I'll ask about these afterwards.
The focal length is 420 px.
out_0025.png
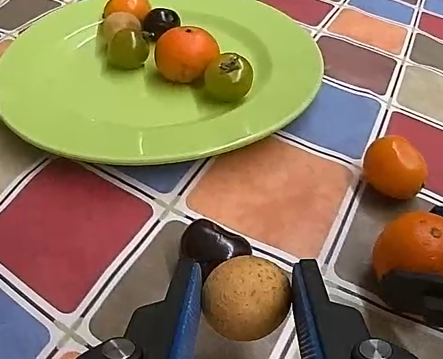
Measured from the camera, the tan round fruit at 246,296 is 4.5 inches away.
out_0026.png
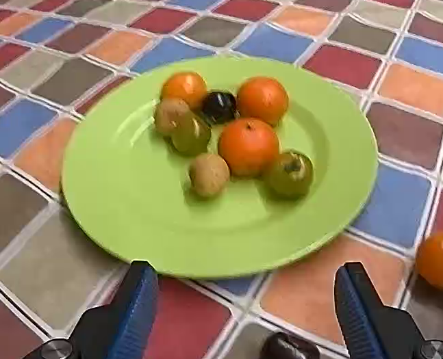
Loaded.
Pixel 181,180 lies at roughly 11.2 inches from the camera.
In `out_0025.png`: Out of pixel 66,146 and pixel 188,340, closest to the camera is pixel 188,340.
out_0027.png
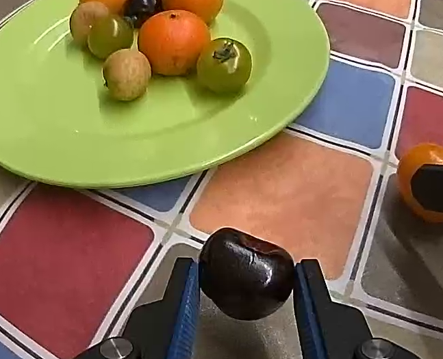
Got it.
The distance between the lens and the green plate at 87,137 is 7.7 inches.
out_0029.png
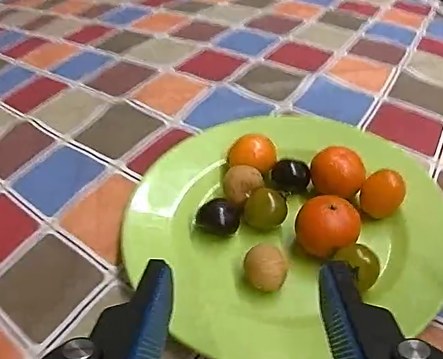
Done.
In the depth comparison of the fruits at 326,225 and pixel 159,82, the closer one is the fruits at 326,225.
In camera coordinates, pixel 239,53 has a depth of 19.2 inches.
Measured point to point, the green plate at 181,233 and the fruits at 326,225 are 3.7 inches apart.
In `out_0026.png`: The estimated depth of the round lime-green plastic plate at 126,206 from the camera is 10.4 inches.
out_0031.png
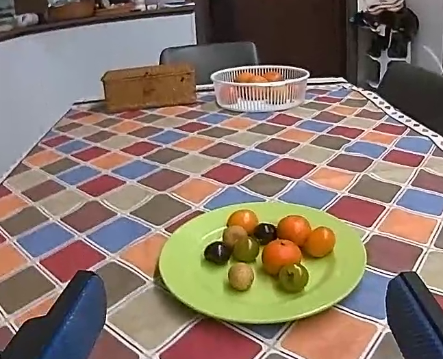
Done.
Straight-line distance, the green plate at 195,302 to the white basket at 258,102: 28.7 inches.
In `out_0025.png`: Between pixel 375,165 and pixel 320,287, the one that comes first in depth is pixel 320,287.
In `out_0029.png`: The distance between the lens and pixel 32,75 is 19.1 inches.
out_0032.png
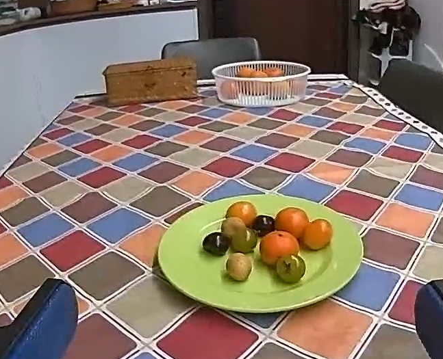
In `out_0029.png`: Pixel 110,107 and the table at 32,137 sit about 3.4 inches from each other.
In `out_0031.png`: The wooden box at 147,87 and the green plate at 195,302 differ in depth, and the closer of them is the green plate.
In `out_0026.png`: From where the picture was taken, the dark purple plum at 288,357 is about 7.0 inches away.
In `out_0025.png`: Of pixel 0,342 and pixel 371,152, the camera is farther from pixel 371,152.
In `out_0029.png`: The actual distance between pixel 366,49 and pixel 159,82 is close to 10.2 inches.
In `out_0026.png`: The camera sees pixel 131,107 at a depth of 12.9 inches.
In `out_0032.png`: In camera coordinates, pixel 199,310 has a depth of 15.2 inches.
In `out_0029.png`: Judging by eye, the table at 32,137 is 15.1 inches from the camera.
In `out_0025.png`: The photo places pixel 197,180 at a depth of 8.3 inches.
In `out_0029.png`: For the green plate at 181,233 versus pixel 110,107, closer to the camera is the green plate at 181,233.
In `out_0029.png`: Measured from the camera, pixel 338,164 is 10.9 inches away.
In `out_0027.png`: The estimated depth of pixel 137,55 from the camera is 8.3 inches.
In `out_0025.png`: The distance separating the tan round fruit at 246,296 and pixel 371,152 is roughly 4.6 inches.
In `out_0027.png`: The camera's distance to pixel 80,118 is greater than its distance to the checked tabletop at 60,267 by 1.9 inches.
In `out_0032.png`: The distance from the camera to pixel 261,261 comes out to 17.5 inches.
